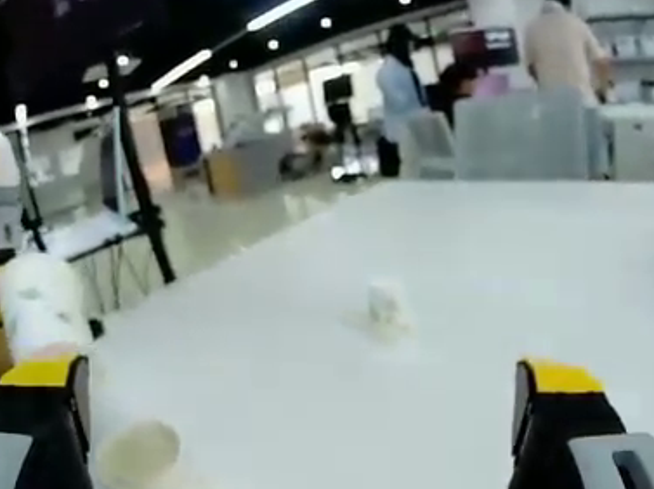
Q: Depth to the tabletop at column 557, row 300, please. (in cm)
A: Close to 43.1 cm.
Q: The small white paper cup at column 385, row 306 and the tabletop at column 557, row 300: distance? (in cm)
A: Close to 24.8 cm.
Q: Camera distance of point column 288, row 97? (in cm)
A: Estimated at 505.7 cm.
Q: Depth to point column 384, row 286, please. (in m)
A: Somewhere near 0.423 m.
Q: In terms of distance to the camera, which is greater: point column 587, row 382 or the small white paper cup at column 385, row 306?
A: That's the small white paper cup at column 385, row 306.
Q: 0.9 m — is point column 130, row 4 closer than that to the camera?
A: Yep.
